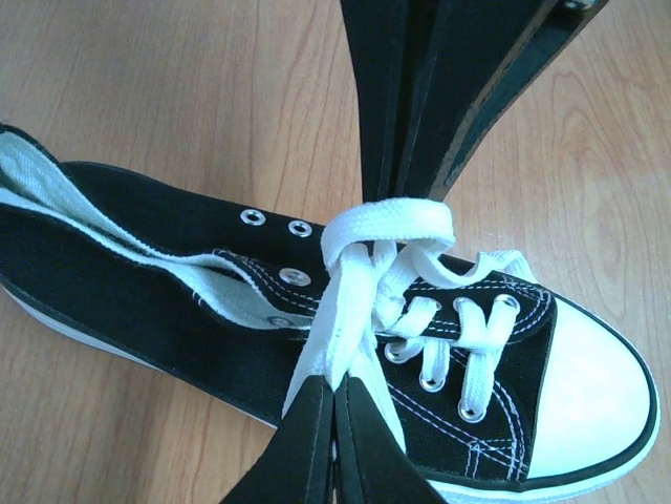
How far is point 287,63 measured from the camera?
0.725 feet

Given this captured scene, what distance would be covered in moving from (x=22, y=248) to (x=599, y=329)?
0.207m

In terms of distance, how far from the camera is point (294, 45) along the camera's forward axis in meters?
0.226

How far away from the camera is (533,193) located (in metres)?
0.222

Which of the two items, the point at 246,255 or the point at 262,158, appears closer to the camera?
the point at 246,255

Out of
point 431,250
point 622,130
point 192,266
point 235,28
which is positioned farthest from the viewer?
point 622,130

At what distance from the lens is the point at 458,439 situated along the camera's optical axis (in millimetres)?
141

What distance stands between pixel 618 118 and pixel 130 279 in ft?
0.957

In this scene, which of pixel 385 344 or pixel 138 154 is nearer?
pixel 385 344

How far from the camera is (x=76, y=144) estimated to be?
183 millimetres

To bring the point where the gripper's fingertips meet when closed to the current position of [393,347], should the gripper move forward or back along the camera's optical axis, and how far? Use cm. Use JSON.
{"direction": "forward", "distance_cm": 4.8}

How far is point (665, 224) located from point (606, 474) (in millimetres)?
161

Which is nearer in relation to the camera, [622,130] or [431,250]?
[431,250]

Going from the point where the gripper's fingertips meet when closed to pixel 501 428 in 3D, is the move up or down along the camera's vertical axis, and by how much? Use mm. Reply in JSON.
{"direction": "down", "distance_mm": 26}

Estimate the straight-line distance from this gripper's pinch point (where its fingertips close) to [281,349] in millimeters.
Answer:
40

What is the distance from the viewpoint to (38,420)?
0.145 m

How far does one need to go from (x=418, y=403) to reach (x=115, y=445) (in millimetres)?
110

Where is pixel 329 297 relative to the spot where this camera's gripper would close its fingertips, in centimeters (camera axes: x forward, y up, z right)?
(0.0, 2.4, -0.1)

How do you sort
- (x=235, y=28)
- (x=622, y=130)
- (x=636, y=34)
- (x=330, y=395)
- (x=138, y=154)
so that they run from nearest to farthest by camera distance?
1. (x=330, y=395)
2. (x=138, y=154)
3. (x=235, y=28)
4. (x=622, y=130)
5. (x=636, y=34)

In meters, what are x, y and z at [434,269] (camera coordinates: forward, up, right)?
(0.114, -0.004, 0.029)

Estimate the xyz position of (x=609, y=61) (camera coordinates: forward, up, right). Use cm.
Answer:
(27.4, 13.0, 18.8)

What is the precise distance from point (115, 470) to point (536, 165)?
246mm

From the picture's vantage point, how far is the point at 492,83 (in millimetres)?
76

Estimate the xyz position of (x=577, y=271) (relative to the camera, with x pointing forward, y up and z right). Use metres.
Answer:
(0.211, -0.009, 0.127)

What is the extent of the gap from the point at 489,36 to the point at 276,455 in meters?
0.076

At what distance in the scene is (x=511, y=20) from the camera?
0.067 metres

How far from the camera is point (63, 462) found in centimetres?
14.3
